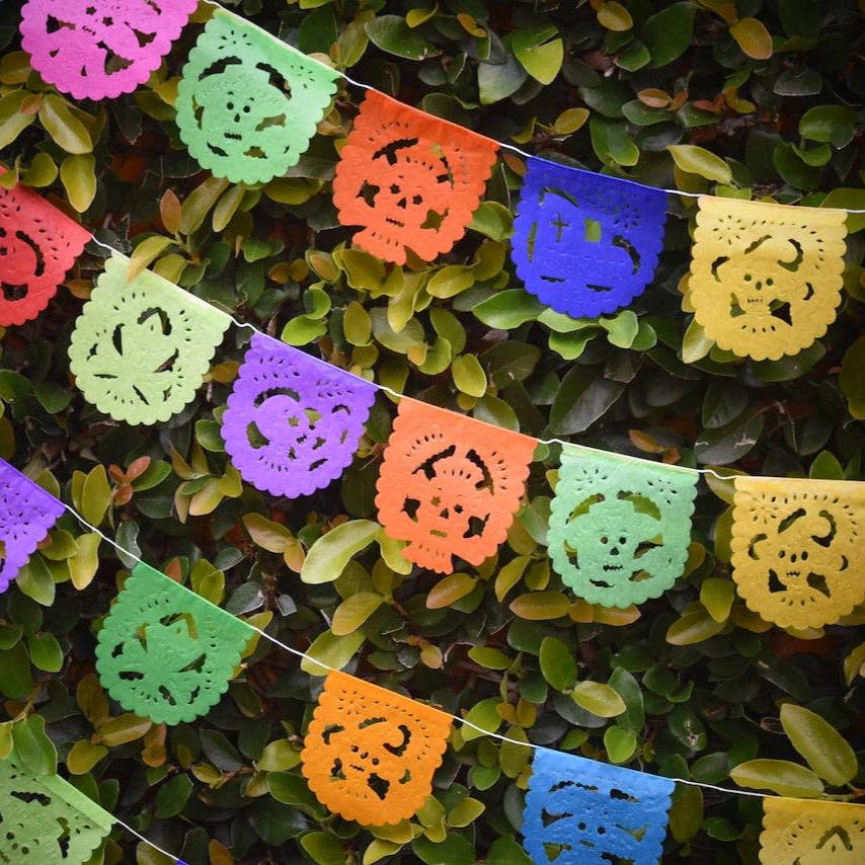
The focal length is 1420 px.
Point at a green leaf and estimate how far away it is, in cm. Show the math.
Position in the image: (778, 778)
Opposite edges: (732, 770), (822, 786)
Size in the image = √((822 - 732)² + (786 - 770)²) = 91 px
True size ≈ 7.4 cm
Distance from the camera = focal length · true size / size in the image = 1420 · 7.4 / 91 = 115.5 cm
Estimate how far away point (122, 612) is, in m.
1.157
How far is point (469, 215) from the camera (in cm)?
112.4
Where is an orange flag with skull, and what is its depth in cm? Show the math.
Position in the image: (451, 484)
Opposite edges: (443, 571), (455, 413)
Size in the image = √((455 - 443)² + (571 - 413)²) = 158 px
True size ≈ 12.3 cm
Distance from the camera = focal length · true size / size in the image = 1420 · 12.3 / 158 = 110.5 cm
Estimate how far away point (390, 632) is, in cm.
120.5
